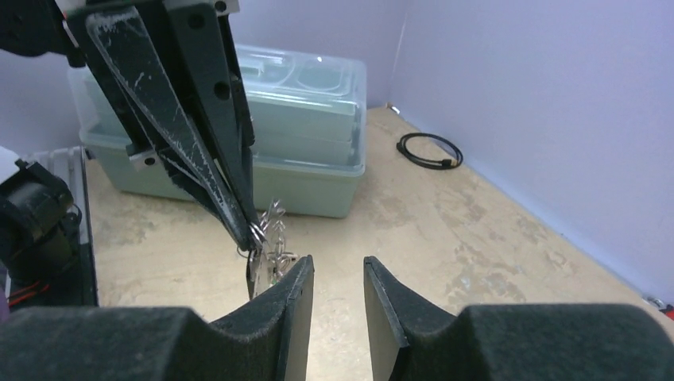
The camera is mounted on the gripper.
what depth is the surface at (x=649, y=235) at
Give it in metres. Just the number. 0.541
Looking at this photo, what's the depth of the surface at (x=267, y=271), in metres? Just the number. 0.191
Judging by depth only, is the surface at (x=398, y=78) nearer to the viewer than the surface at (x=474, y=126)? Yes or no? No.
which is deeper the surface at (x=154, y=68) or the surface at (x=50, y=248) surface at (x=50, y=248)
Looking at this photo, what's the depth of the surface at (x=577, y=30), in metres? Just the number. 0.556
